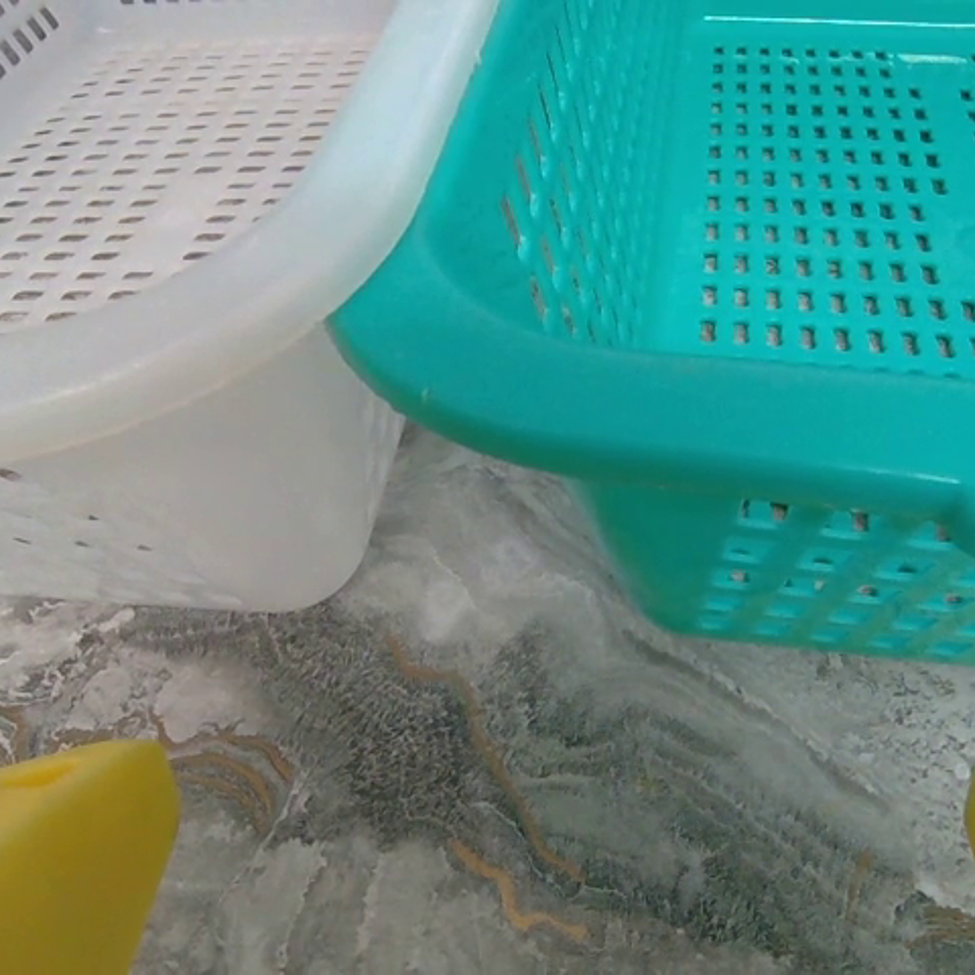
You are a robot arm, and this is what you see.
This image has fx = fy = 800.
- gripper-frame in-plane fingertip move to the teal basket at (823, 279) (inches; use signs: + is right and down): 2.9, -1.1
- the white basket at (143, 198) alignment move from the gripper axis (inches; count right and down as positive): -5.7, -1.8
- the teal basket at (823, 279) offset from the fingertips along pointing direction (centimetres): 16.5
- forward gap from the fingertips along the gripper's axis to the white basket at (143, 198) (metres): 0.214
